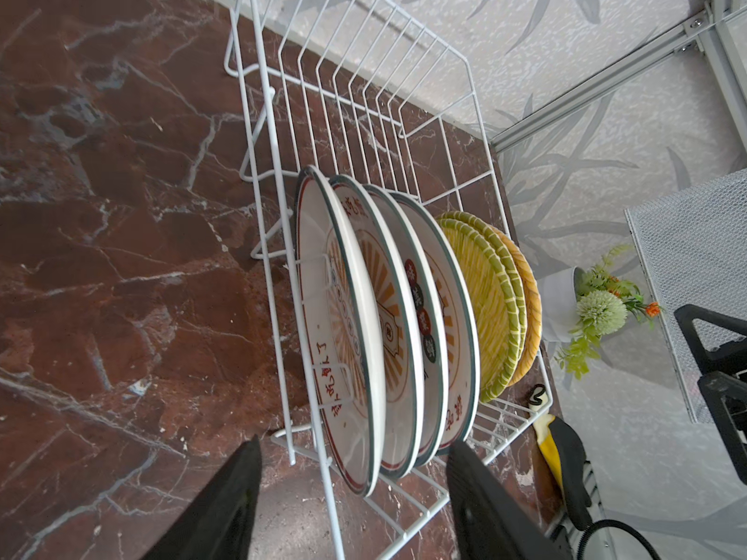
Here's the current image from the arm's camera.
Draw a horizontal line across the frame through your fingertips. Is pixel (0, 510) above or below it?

below

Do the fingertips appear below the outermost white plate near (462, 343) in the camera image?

yes

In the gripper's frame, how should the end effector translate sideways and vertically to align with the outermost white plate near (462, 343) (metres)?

0.06 right; 0.02 down

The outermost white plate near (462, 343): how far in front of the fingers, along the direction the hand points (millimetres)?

81

